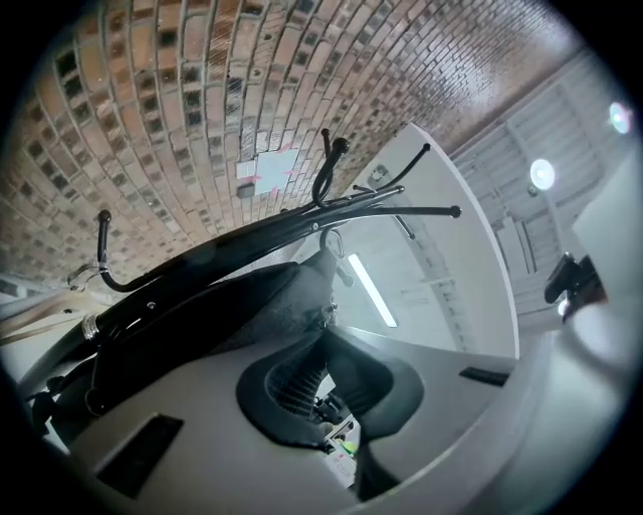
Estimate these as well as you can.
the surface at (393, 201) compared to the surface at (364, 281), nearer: the surface at (393, 201)
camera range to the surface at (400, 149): 3.1 ft
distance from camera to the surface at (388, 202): 5.3 ft
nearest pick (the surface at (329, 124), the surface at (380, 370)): the surface at (380, 370)
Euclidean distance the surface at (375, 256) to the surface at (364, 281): 1.5 ft
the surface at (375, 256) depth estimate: 7.1 ft
